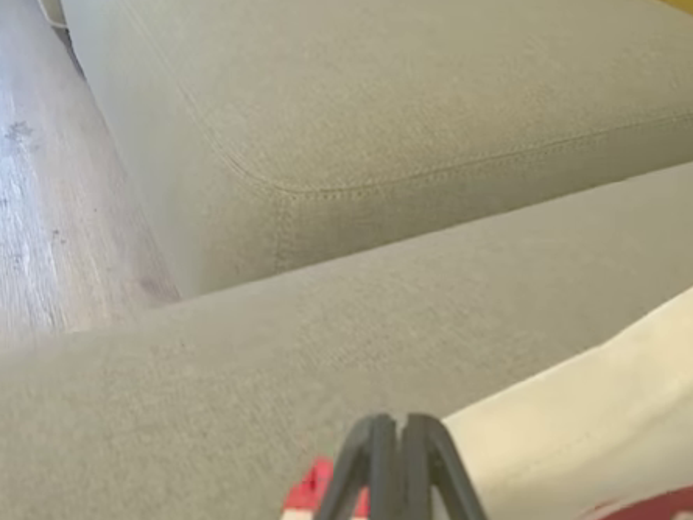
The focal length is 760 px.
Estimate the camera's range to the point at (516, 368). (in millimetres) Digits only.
298
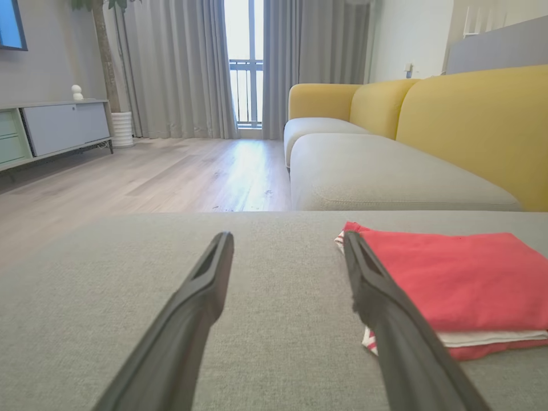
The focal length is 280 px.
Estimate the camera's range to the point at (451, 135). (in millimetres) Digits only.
1055
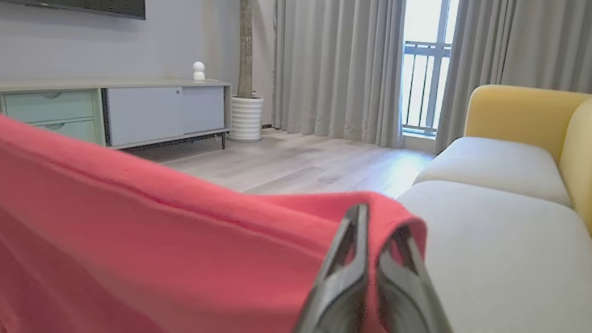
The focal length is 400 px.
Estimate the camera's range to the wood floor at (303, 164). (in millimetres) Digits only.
2817
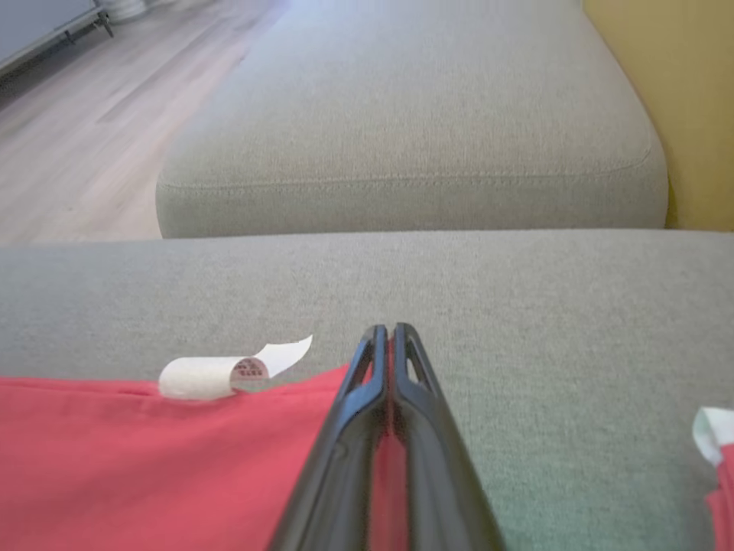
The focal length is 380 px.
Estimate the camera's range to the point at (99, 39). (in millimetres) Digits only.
2418
